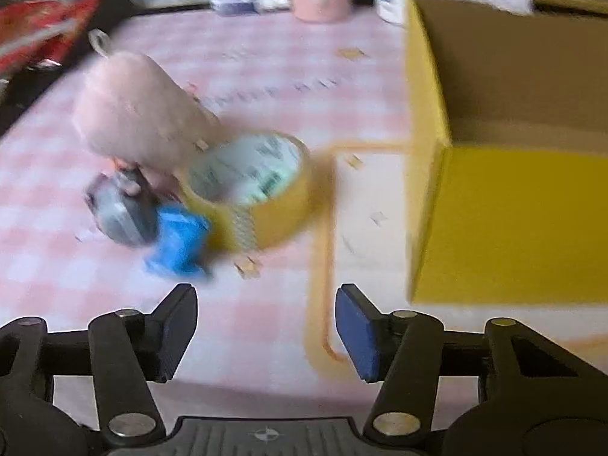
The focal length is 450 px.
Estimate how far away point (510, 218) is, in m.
0.20
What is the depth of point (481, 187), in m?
0.19
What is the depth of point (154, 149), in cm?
30.5
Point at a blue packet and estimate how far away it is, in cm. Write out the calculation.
Pixel: (179, 243)
Edge pixels: (174, 277), (180, 205)
Size in the image = √((180 - 174)² + (277 - 205)²) = 72 px
Physical size ≈ 4.7 cm
Distance = focal length · physical size / size in the image = 450 · 4.7 / 72 = 29.4 cm
